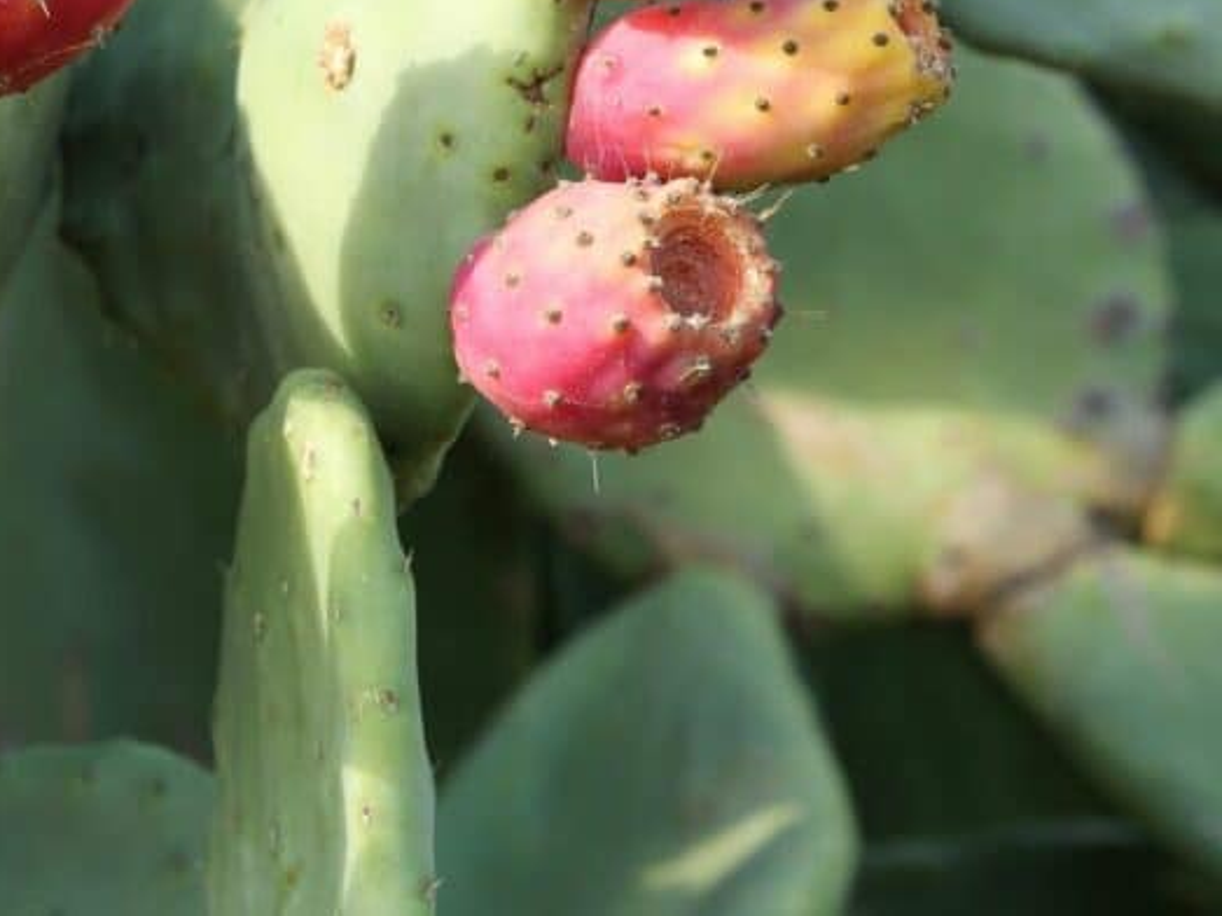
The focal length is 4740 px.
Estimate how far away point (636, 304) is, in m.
0.833
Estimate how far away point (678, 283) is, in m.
0.841
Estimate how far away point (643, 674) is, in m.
1.273
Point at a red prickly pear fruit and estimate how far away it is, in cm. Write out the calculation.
Position in the image: (758, 80)
Endpoints: (566, 122), (945, 40)
Size in pixels = √((945 − 566)² + (122 − 40)²) = 388 px
Actual size ≈ 7.0 cm
Distance = focal length × actual size / size in pixels = 4740 × 7.0 / 388 = 85.5 cm
